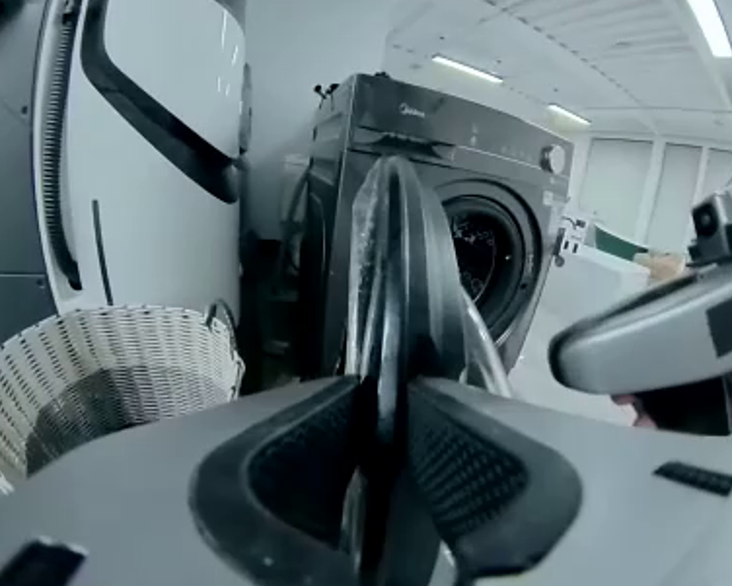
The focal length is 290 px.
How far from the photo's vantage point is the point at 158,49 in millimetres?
330

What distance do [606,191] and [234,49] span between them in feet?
21.696

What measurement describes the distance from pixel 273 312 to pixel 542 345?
1.806 metres

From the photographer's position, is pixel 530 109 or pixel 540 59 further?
pixel 530 109

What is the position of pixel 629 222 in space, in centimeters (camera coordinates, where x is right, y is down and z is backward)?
(491.4, -110.6, -421.1)

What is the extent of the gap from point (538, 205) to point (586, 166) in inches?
249.41

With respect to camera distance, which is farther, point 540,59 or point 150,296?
point 540,59

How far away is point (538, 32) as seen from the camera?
216.2 cm

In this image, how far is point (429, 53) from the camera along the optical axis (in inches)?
131.02

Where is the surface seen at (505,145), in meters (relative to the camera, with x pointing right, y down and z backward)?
(0.286, -0.294, -0.510)

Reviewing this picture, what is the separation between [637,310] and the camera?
9.1 centimetres

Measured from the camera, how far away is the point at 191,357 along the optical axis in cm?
52.5

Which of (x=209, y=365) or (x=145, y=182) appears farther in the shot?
(x=209, y=365)

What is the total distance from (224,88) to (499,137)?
0.569m

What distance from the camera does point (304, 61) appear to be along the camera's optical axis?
1397mm

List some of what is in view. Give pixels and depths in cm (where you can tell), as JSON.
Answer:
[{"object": "white wicker basket", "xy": [106, 396]}, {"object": "door", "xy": [493, 252], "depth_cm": 73.2}]

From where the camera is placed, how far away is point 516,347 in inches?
31.90

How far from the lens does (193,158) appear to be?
0.456 m
